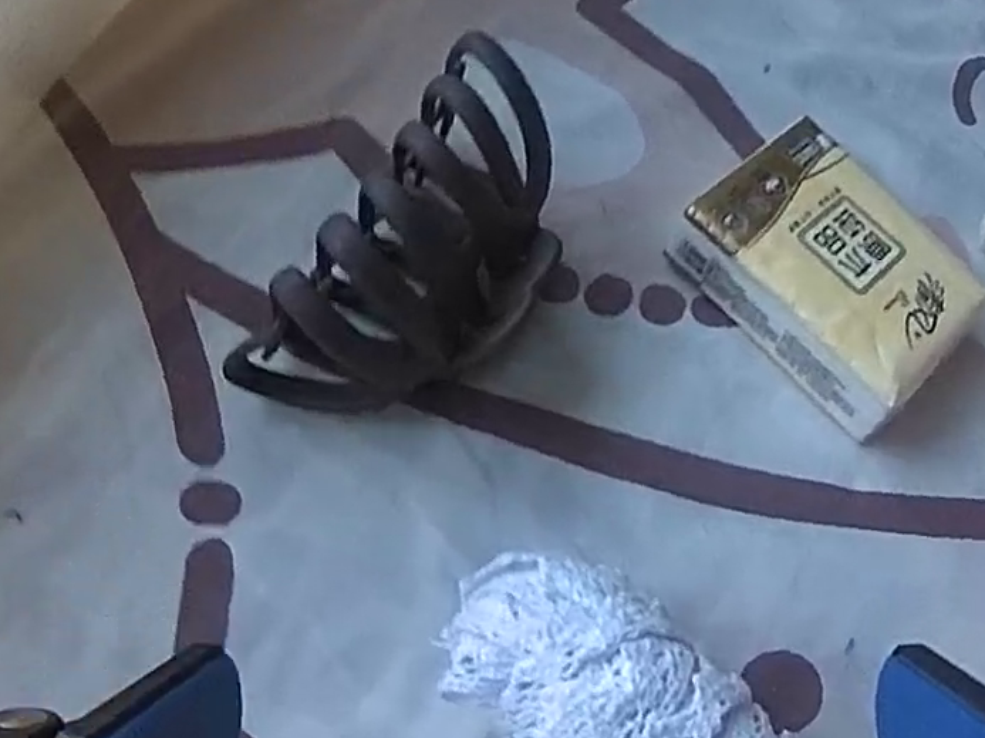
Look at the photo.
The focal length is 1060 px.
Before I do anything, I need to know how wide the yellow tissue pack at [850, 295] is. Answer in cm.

About 7.3 cm

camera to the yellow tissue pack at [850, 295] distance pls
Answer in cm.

About 25.7 cm

